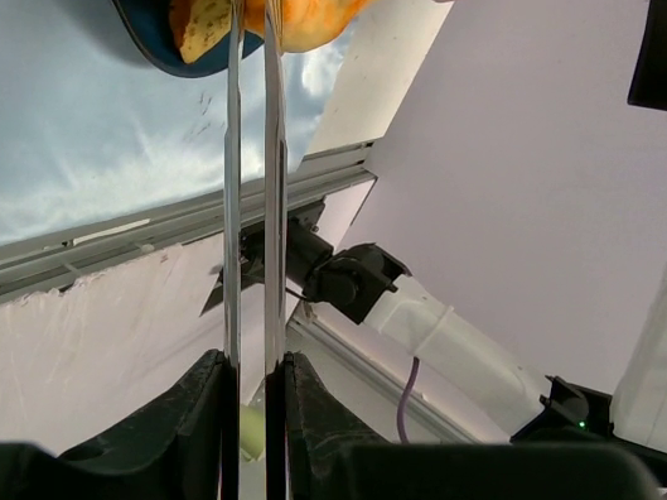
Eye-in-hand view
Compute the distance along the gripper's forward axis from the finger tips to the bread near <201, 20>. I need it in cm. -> 17.2
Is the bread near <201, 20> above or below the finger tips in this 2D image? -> above
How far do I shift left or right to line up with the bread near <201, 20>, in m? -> 0.031 left
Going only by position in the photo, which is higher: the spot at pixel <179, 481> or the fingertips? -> the fingertips
